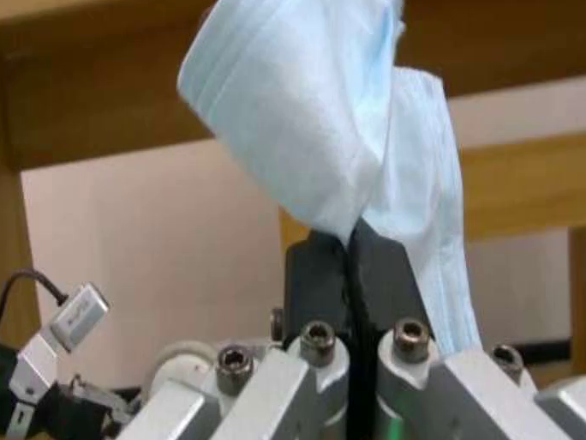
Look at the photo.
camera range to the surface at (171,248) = 49.0 in
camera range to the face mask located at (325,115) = 4.9 in
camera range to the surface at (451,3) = 31.2 in
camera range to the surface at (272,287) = 47.7 in
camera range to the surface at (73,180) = 50.5 in
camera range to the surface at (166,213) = 48.8 in
